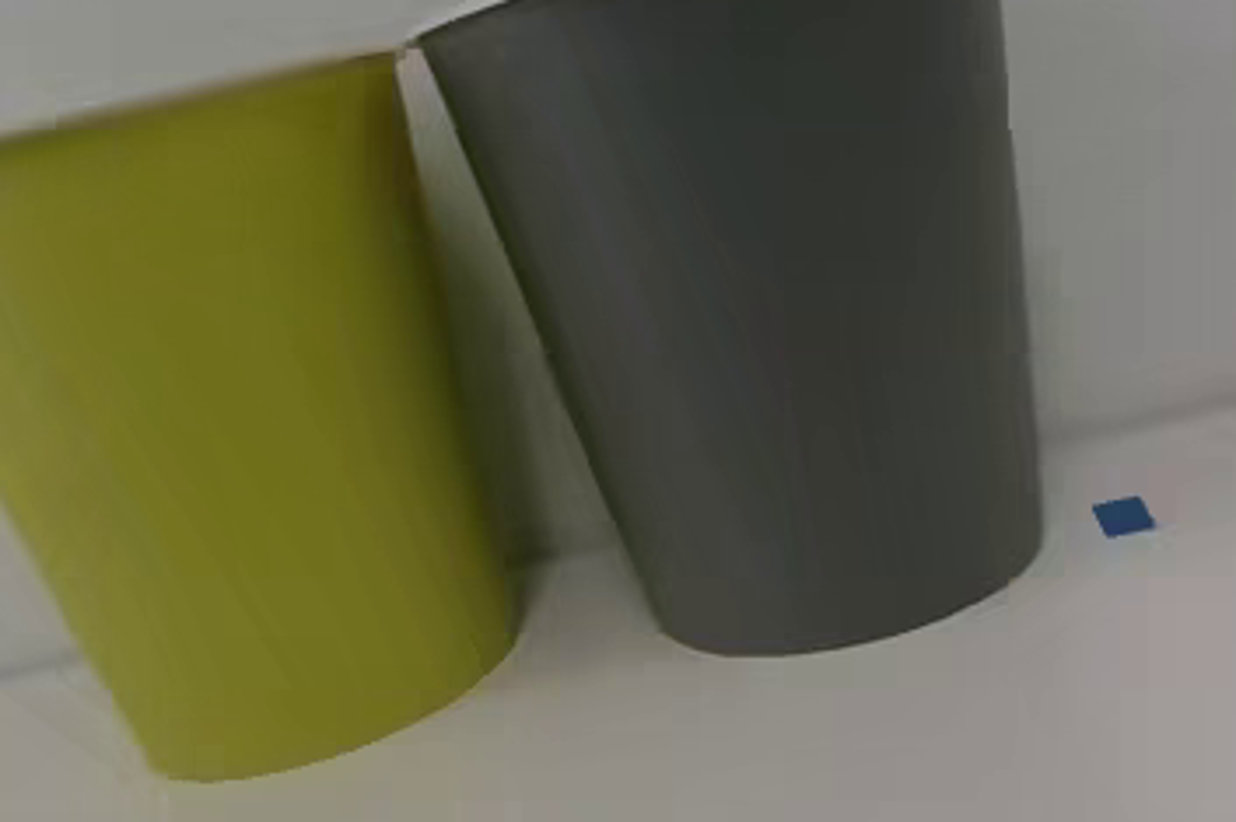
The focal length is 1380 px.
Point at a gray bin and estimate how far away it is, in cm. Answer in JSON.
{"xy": [772, 253], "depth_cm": 42.3}
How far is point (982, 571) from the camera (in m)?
0.485
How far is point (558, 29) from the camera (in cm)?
39.8
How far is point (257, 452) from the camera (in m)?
0.457
